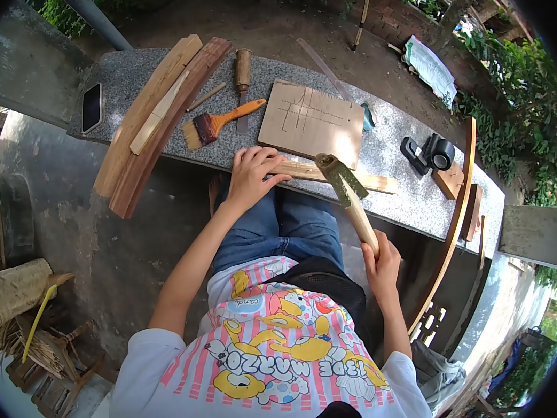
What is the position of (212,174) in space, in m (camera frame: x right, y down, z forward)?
(-0.315, -0.165, 0.979)

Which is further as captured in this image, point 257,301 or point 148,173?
point 148,173

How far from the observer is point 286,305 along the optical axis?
1.002ft

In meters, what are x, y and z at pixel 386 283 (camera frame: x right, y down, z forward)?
(0.193, 0.130, 0.327)

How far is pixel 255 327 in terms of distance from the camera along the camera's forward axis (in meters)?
0.24

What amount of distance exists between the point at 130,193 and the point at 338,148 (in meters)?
0.46

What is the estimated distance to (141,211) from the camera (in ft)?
3.13

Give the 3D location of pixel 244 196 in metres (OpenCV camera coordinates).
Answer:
(-0.063, -0.024, 0.392)

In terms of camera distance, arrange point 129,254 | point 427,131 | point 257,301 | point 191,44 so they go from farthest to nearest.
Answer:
point 129,254 > point 427,131 > point 191,44 > point 257,301

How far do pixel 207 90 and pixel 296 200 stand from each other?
35.3 cm

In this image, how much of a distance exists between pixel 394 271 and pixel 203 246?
35.1cm

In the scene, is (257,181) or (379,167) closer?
(257,181)

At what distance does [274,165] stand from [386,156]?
0.930ft

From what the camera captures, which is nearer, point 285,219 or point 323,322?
point 323,322

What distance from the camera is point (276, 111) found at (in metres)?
0.41

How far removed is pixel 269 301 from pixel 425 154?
0.49 m

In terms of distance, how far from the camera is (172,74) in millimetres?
386

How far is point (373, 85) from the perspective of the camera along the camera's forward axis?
1.51 m

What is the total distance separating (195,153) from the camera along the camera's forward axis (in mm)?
418

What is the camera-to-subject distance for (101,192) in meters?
0.35

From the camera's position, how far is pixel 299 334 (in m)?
0.25

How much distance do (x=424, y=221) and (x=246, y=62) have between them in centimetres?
59.3

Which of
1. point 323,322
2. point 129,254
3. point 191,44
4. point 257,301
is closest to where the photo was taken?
point 323,322
